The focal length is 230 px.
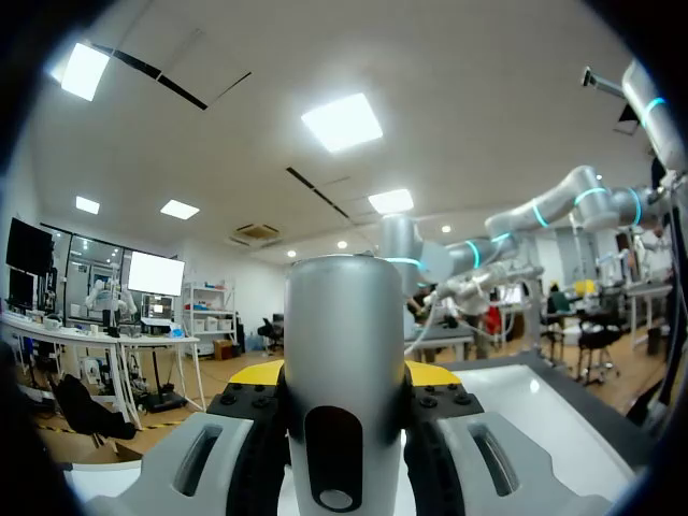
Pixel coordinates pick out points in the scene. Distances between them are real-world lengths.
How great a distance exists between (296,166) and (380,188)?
123.9 cm

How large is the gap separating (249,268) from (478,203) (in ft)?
17.207

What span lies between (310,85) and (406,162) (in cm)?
153.0

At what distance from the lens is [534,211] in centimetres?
54.7

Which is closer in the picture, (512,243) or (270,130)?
(512,243)

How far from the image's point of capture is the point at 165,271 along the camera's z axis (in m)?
1.671

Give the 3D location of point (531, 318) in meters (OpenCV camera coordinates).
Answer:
(1.787, 0.523, 1.662)

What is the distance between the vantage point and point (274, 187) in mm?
2865

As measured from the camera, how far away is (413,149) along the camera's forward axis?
2.266 meters

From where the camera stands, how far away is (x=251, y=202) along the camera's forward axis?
10.398ft

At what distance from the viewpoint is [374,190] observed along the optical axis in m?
3.159

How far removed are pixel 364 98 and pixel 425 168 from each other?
1.423 m

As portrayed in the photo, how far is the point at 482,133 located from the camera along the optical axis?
1862 millimetres

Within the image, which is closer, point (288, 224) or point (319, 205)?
point (319, 205)

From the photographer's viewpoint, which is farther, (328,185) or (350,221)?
(350,221)

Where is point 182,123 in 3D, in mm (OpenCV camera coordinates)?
(-1601, -1367, 1409)

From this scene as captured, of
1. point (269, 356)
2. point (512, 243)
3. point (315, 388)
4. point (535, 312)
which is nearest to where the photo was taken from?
point (315, 388)

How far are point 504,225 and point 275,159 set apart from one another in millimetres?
2394

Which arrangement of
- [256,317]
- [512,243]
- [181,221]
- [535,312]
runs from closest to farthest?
1. [512,243]
2. [535,312]
3. [181,221]
4. [256,317]

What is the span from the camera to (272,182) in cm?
273.2

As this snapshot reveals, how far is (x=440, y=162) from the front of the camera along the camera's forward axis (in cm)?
247.1

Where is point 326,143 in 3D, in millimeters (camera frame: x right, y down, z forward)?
(-226, -1198, 2001)

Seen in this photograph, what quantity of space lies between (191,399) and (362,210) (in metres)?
3.680
